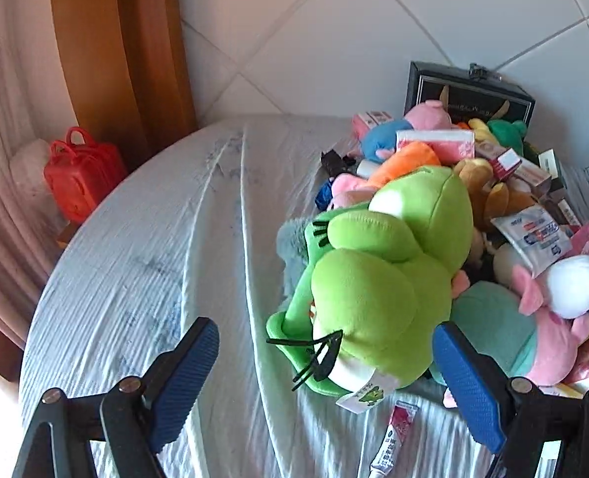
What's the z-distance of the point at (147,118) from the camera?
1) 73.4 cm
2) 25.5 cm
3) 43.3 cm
1
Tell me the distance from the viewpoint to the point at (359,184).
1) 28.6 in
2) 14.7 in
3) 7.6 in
2
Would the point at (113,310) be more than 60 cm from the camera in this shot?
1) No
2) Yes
1
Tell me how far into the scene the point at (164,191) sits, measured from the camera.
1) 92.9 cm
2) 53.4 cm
2
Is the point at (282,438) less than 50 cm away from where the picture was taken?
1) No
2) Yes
2
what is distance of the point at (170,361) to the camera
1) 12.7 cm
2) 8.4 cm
2
